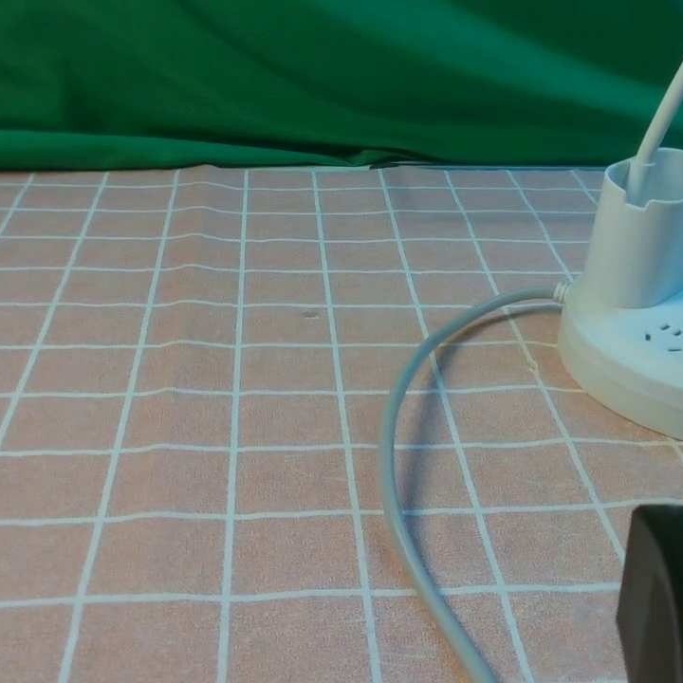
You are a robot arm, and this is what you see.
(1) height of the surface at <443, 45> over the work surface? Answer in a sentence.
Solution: Relative to the work surface, the height of the surface at <443, 45> is 8.1 centimetres.
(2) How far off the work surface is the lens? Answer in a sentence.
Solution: The lens's height over the work surface is 23.1 centimetres.
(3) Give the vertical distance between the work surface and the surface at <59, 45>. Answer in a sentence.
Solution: Measured up from the work surface, the surface at <59, 45> is at 7.4 centimetres.
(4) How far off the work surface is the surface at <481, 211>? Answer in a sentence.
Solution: The surface at <481, 211> is 0.0 centimetres above the work surface.
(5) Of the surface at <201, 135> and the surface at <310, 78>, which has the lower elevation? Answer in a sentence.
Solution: Of the surface at <201, 135> and the surface at <310, 78>, the surface at <201, 135> is lower.
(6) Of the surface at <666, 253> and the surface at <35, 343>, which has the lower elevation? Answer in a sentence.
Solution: Of the surface at <666, 253> and the surface at <35, 343>, the surface at <35, 343> is lower.
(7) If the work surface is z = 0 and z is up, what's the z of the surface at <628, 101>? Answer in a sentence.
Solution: Relative to the work surface, the height of the surface at <628, 101> is 4.7 centimetres.
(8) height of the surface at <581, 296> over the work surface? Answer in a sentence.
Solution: Relative to the work surface, the height of the surface at <581, 296> is 2.8 centimetres.
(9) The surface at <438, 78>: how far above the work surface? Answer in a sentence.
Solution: The surface at <438, 78> is 6.0 centimetres above the work surface.
